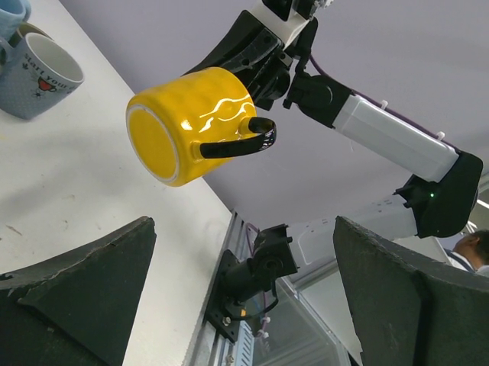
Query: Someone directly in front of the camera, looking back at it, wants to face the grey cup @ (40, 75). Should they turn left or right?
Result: right
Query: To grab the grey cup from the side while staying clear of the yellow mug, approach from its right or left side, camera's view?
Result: left
